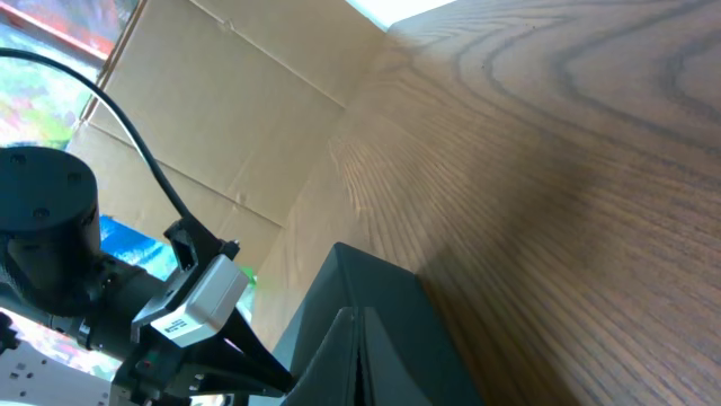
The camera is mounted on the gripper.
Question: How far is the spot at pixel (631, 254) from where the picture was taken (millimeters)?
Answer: 175 millimeters

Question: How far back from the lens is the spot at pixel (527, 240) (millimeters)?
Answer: 237 millimeters

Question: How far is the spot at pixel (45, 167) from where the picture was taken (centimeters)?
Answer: 20.0 centimeters

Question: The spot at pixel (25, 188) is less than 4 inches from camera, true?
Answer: no

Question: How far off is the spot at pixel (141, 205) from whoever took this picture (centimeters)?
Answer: 102.2 centimeters

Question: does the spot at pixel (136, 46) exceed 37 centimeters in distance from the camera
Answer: yes

